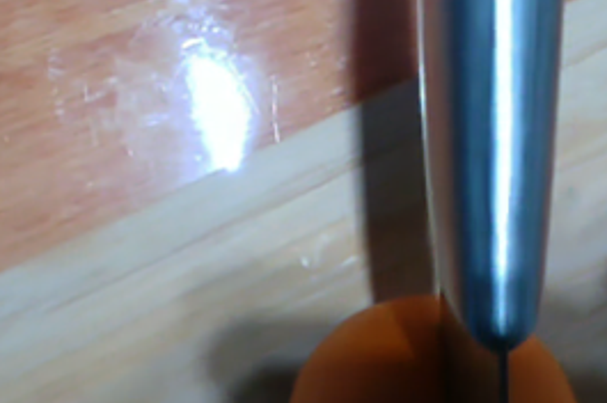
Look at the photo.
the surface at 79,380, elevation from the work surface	1.7 cm
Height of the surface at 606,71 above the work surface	1.7 cm
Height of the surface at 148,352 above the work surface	1.7 cm
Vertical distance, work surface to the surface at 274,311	1.7 cm
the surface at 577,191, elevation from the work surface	1.8 cm
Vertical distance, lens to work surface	32.3 cm
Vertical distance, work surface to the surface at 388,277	1.9 cm
